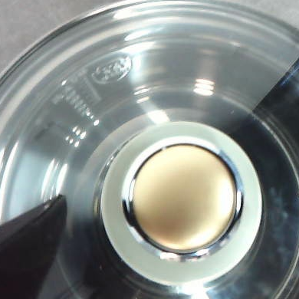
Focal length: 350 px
Prompt: Jaw opening for the knob at column 182, row 196?
Response: 4.3 centimetres.

